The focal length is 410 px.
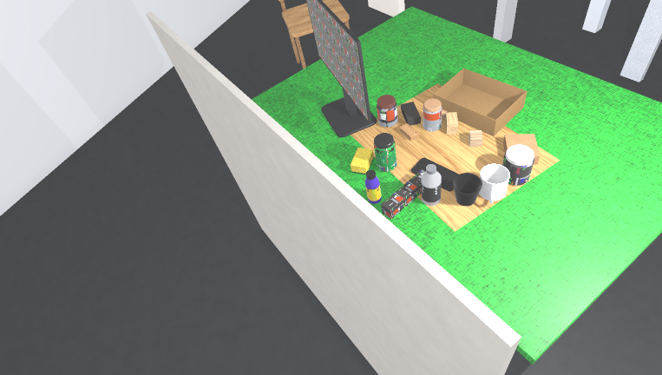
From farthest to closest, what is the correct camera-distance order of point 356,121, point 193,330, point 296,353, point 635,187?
point 193,330
point 296,353
point 356,121
point 635,187

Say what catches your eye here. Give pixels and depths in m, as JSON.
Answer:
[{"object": "block", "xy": [409, 132], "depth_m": 1.501}, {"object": "jar", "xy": [387, 110], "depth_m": 1.503}, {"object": "box", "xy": [403, 196], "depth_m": 1.286}, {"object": "cup", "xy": [467, 187], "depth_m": 1.297}]

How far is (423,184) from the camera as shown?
124.4cm

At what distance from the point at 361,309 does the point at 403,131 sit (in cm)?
66.3

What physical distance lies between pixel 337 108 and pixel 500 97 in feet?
2.06

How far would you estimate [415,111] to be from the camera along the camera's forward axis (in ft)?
5.09

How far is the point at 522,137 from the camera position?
1.37 meters

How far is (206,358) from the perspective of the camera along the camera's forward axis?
1970 mm

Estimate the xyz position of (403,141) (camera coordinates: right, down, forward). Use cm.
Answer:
(26.9, -17.1, 150.9)

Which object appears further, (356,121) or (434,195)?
(356,121)

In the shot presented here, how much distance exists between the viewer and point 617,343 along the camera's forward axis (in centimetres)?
170.2

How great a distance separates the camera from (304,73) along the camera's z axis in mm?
1911

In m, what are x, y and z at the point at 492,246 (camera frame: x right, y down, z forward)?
(0.461, 0.167, 1.177)

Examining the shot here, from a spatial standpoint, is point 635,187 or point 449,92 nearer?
point 635,187

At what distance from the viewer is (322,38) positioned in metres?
1.53

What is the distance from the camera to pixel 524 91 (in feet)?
4.79

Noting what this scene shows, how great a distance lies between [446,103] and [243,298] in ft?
4.60

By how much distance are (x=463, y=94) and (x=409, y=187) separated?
55.2 centimetres
